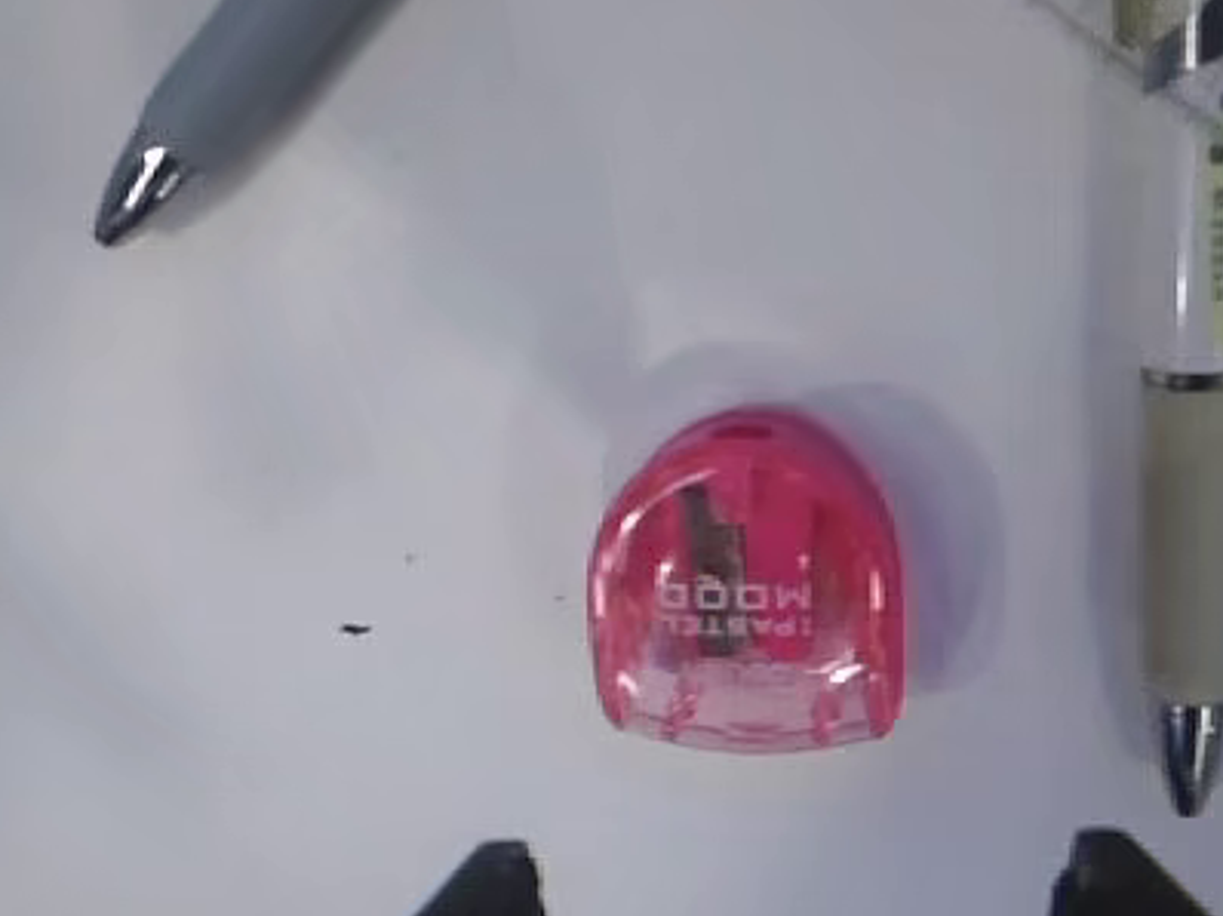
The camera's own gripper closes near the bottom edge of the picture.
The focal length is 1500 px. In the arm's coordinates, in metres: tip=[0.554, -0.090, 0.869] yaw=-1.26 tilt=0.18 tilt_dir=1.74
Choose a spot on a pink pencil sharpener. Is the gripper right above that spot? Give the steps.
Pink pencil sharpener: at (745, 560)
Spot straight below the gripper: (863, 589)
Offset right in the picture ≈ -0.014 m
Offset up in the picture ≈ 0.002 m
Picture right, in the arm's axes = (cos(yaw), sin(yaw)) = (cos(-1.26), sin(-1.26)) = (0.306, -0.952)
Picture up, in the arm's axes = (-sin(yaw), cos(yaw)) = (0.952, 0.306)
Move = offset right × picture right + offset up × picture up = -0.014 × (0.306, -0.952) + 0.002 × (0.952, 0.306) = (-0.002, 0.014) m
Target = tip + move = (0.554, -0.090) + (-0.002, 0.014) = (0.552, -0.076) m
Distance to move = √((-0.002)² + 0.014²) = 0.014 m
Lined up (within 0.02 m)? 0.014 < 0.02, so yes
